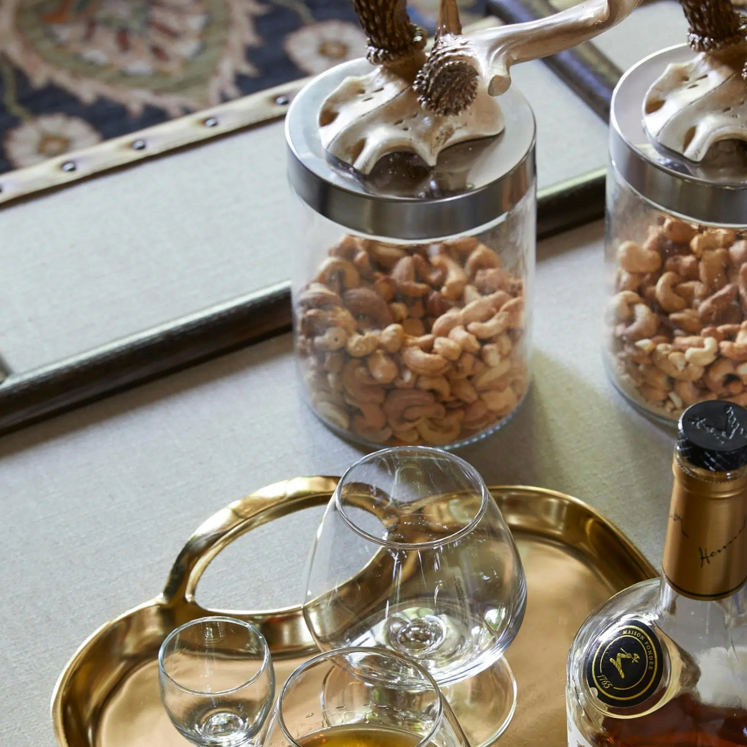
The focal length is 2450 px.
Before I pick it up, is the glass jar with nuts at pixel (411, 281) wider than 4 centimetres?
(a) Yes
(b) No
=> a
